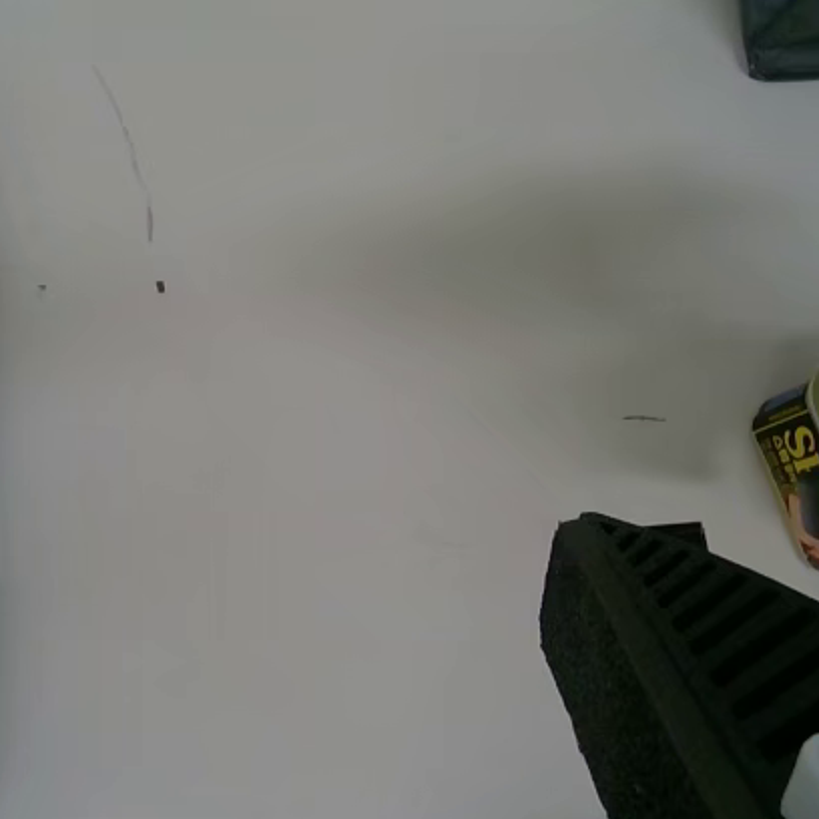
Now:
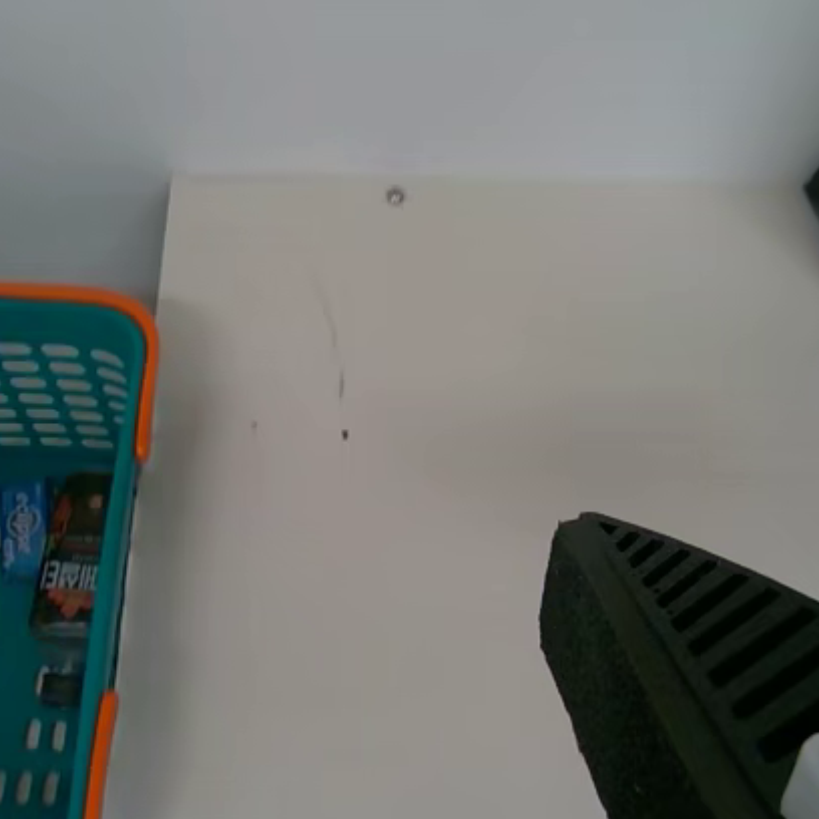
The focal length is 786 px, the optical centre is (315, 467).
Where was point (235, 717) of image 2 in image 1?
[63, 654]
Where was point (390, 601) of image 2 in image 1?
[235, 490]
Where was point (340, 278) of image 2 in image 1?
[134, 70]
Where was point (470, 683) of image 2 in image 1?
[336, 575]
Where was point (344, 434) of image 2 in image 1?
[159, 286]
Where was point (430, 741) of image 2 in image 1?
[295, 648]
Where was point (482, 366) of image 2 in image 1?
[326, 179]
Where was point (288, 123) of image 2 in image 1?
out of view
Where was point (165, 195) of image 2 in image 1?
out of view
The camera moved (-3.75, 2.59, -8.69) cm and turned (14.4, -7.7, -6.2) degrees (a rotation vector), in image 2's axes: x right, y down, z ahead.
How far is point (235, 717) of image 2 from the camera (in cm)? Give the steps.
Same point in image 1: (63, 654)
Lens distortion: small
With the camera's turn undone = (63, 654) rotated by (-14.4, 7.7, 6.2) degrees = (128, 844)
Parallax in y = 844 − 717 = 127 px
Pixels from centre = 844 − 467 = 377 px
Depth = (focal length × move down − pixels from centre × move ahead) ÷ parallax = (786 × 2.59 − 377 × (-8.69)) ÷ 127 = (2035.74 − (-3276.13)) ÷ 127 = 5311.87 ÷ 127 = 41.8 cm
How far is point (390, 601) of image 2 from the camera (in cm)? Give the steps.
Same point in image 1: (235, 490)
Lens distortion: small
With the camera's turn undone = (235, 490) rotated by (-14.4, 7.7, 6.2) degrees = (327, 689)
Parallax in y = 689 − 601 = 88 px
Pixels from centre = 689 − 467 = 222 px
Depth = (focal length × move down − pixels from centre × move ahead) ÷ parallax = (786 × 2.59 − 222 × (-8.69)) ÷ 88 = (2035.74 − (-1929.18)) ÷ 88 = 3964.92 ÷ 88 = 45.1 cm
